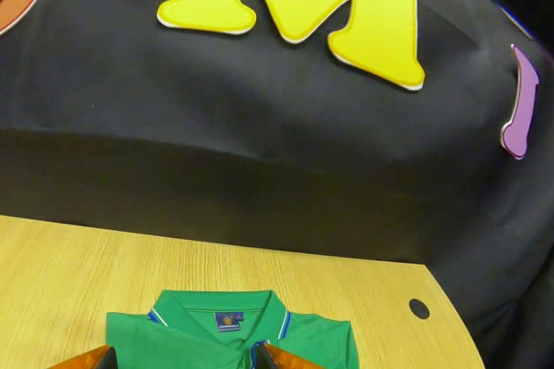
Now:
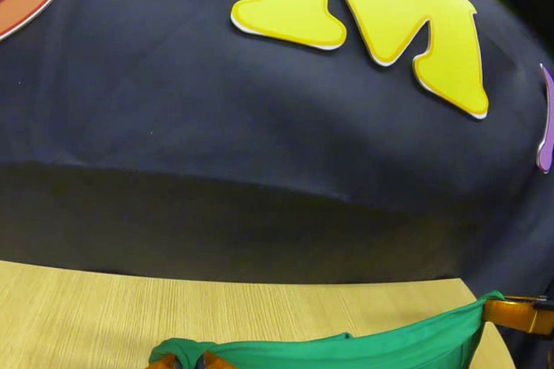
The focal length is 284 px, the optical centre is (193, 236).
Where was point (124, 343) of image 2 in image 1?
[66, 278]
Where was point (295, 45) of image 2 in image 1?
[210, 32]
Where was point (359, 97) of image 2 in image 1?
[260, 70]
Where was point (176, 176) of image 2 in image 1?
[113, 137]
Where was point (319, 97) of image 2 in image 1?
[222, 72]
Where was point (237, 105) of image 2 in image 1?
[155, 82]
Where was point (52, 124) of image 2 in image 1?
[28, 100]
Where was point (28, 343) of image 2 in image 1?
out of view
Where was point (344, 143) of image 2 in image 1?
[250, 109]
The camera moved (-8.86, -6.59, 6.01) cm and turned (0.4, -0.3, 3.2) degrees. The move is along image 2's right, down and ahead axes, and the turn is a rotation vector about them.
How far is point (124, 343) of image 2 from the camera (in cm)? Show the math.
In image 1: (66, 278)
Lens distortion: too large to triangulate
Depth by eye ≈ 30.3 cm
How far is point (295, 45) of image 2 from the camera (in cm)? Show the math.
In image 1: (210, 32)
Lens distortion: too large to triangulate
Depth by eye ≈ 17.8 cm
